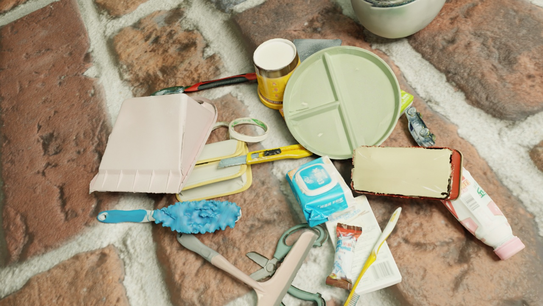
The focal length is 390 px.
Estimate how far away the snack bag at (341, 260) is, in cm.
63.4
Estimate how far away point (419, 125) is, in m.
0.74
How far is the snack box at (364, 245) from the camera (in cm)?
66.5
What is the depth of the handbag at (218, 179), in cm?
81.0
